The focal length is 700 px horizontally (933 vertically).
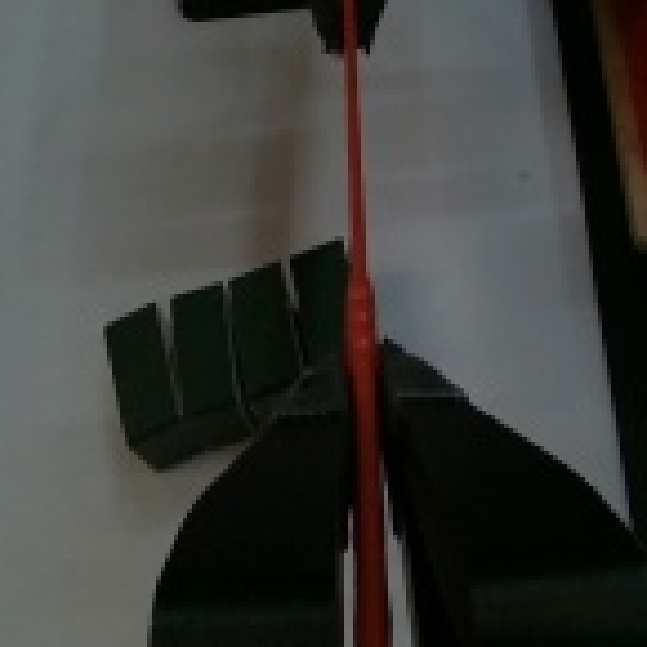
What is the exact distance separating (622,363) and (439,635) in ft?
0.690

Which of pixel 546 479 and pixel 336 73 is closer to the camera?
pixel 546 479

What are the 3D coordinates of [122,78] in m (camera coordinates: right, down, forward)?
(-0.103, -0.095, 0.357)

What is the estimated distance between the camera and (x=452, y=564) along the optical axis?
0.077 m

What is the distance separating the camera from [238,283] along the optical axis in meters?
0.272

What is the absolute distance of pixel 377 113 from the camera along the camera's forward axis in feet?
1.102

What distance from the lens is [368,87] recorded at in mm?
341

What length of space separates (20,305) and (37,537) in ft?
0.272

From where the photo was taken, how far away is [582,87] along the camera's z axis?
12.93 inches

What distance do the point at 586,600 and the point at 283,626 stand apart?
3.2 cm

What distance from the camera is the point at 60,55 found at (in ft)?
1.200

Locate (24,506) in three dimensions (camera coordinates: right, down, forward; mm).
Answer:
(-126, 58, 296)

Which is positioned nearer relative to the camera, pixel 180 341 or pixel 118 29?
pixel 180 341

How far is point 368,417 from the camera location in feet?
0.390

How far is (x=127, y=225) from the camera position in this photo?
33.1 centimetres

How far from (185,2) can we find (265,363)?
182 millimetres

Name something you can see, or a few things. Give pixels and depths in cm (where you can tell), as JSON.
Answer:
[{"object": "knife", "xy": [363, 310]}, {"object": "roll", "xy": [220, 363], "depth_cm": 26.3}]

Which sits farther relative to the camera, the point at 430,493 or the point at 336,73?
the point at 336,73
